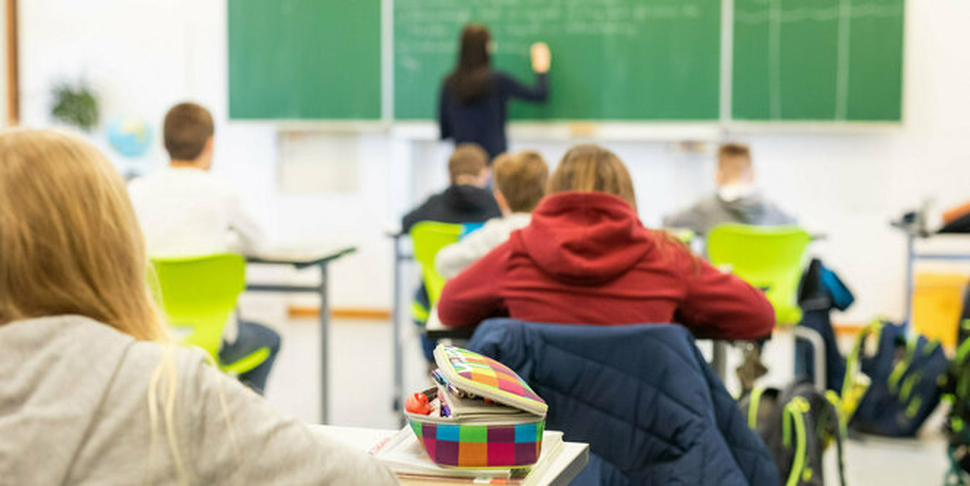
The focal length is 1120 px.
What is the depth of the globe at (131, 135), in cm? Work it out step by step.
Edge pixels: (105, 136), (152, 136)
Real size ≈ 29.1 cm
Size in pixels = 152 - 105 = 47 px
Depth = focal length · real size / size in pixels = 1120 · 29.1 / 47 = 693.4 cm
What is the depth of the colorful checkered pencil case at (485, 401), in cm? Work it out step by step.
Edge pixels: (404, 408), (548, 408)
Real size ≈ 17.3 cm
Size in pixels = 548 - 404 = 144 px
Depth = focal length · real size / size in pixels = 1120 · 17.3 / 144 = 134.6 cm
